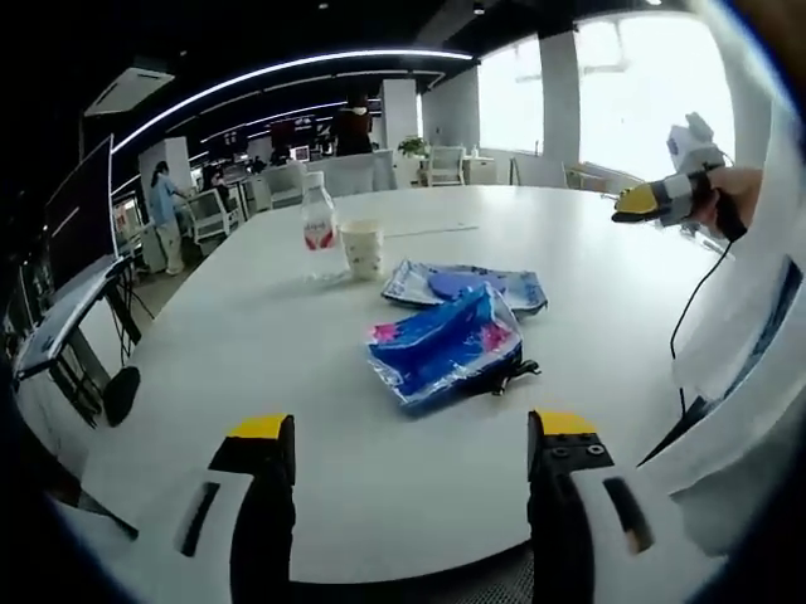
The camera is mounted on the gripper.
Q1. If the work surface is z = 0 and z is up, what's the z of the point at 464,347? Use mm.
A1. approx. 29 millimetres

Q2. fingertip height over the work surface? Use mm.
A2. approx. 91 millimetres

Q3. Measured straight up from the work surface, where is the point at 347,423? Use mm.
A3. approx. 0 millimetres

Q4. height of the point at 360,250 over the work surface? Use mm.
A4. approx. 53 millimetres

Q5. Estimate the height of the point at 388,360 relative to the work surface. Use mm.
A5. approx. 31 millimetres

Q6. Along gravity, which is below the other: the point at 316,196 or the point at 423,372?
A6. the point at 423,372

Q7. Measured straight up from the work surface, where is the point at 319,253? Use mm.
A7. approx. 57 millimetres

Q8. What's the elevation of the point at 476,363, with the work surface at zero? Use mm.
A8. approx. 25 millimetres

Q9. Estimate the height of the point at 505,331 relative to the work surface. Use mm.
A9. approx. 38 millimetres

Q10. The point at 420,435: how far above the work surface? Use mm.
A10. approx. 0 millimetres

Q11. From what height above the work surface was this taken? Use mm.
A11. approx. 202 millimetres

